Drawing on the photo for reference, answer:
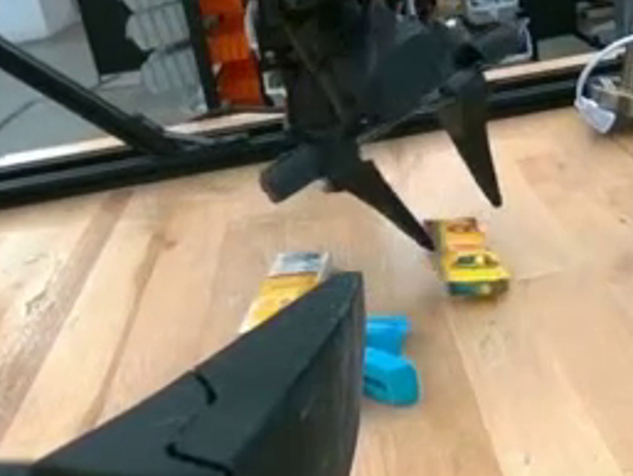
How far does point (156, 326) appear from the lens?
0.510m

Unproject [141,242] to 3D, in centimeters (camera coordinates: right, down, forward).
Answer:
(-13.0, 0.2, 63.5)

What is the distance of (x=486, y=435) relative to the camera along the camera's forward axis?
35.4 cm

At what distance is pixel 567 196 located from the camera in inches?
21.85

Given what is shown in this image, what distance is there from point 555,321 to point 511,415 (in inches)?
3.09

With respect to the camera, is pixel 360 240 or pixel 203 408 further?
pixel 360 240

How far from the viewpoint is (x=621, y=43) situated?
63.8 centimetres

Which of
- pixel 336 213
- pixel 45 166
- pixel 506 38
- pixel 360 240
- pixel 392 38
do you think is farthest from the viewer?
pixel 45 166

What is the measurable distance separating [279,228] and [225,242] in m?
0.040

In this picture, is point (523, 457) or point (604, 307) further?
point (604, 307)

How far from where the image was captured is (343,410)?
0.093 metres

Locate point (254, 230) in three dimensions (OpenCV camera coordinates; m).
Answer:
(-0.044, -0.006, 0.613)

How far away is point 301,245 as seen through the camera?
22.57 inches

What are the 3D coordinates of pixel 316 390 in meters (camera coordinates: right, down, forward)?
(0.000, 0.015, 0.081)

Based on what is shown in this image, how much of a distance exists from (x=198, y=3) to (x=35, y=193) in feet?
6.062

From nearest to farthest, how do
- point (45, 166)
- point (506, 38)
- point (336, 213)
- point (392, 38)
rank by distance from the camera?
point (392, 38) → point (506, 38) → point (336, 213) → point (45, 166)

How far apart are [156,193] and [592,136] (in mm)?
382

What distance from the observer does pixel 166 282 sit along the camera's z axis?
0.564 m

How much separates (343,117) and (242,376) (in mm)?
370

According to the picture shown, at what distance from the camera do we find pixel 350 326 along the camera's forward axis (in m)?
0.092

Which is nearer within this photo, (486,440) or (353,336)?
(353,336)

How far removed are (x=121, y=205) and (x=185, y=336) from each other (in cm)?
25.7

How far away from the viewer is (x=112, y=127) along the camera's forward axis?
75.2cm
